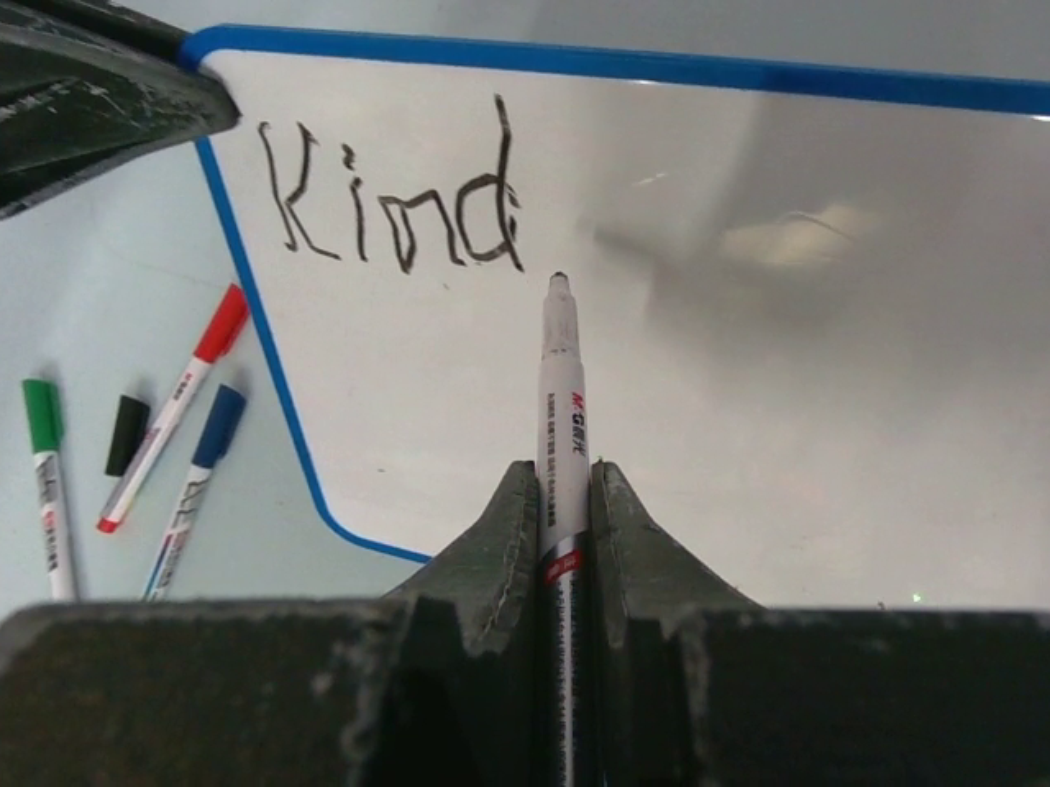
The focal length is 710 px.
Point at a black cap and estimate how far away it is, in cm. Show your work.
Location: (133, 410)
Edges: (120, 476), (135, 399)
Size in the image = √((135 − 120)² + (476 − 399)²) = 78 px
Physical size ≈ 4.0 cm
Depth = focal length × physical size / size in the image = 710 × 4.0 / 78 = 36.4 cm
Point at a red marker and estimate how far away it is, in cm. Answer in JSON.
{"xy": [225, 315], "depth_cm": 36.2}
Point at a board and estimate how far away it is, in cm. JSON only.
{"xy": [916, 269], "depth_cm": 17.1}
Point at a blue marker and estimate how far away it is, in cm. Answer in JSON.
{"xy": [230, 400], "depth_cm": 35.5}
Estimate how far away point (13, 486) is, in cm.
37.8
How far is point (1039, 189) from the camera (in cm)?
15.1
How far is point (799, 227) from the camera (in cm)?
17.3
